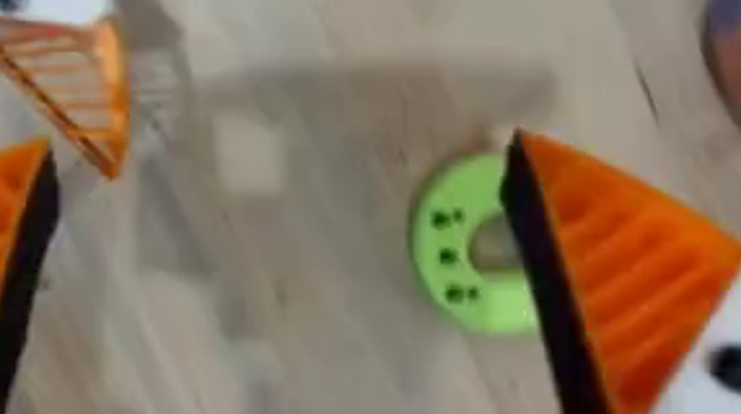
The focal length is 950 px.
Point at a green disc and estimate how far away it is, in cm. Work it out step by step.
Position in the image: (480, 298)
Endpoints: (448, 166), (483, 331)
Apparent size = sqrt((483 - 448)**2 + (331 - 166)**2) = 169 px
Actual size ~ 8.3 cm
Distance = focal length * actual size / apparent size = 950 * 8.3 / 169 = 46.7 cm
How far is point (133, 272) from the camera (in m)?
0.487
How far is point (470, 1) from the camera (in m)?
0.476
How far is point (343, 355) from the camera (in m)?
0.490
